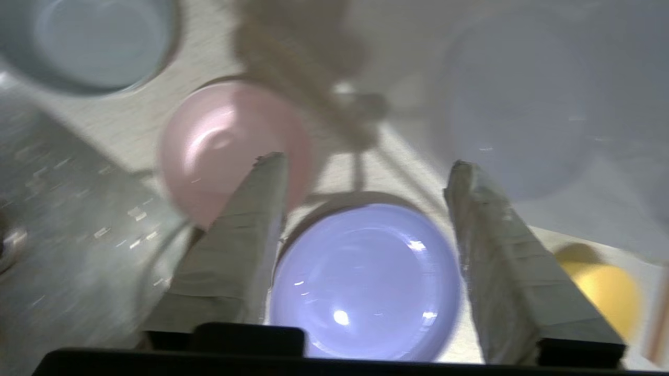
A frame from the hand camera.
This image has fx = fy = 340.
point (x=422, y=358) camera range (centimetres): 35
